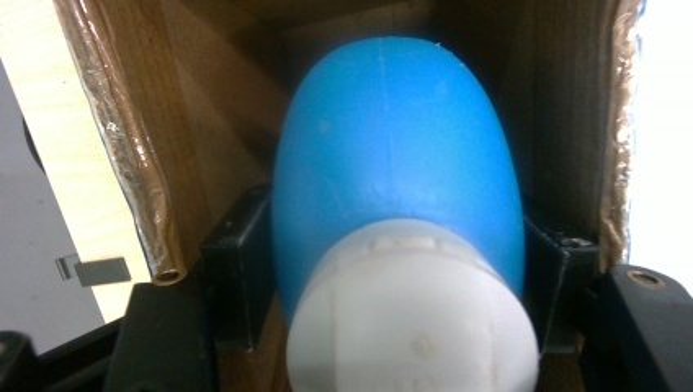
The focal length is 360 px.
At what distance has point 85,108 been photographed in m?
0.256

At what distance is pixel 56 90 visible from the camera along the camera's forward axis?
0.837 ft

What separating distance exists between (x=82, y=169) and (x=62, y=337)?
1215 millimetres

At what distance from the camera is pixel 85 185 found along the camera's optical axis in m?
0.273

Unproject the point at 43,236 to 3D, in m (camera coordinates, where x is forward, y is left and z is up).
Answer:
(1.035, 0.893, -0.117)

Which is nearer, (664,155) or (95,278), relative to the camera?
(664,155)

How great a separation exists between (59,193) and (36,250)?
1055 mm

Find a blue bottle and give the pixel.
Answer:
[396,164]

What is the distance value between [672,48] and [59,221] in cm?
131.2

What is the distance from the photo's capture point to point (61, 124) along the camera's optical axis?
262mm

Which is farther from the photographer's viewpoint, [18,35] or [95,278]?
[95,278]

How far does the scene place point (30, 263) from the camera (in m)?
1.063

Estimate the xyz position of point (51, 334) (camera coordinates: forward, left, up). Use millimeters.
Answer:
(1132, 950, -443)

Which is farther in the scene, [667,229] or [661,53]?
[667,229]

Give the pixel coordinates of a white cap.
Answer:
(412,317)

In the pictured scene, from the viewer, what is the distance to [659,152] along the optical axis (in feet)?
0.711

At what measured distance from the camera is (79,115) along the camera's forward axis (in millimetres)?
258

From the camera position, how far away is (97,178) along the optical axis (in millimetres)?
271

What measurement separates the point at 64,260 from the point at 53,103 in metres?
0.148
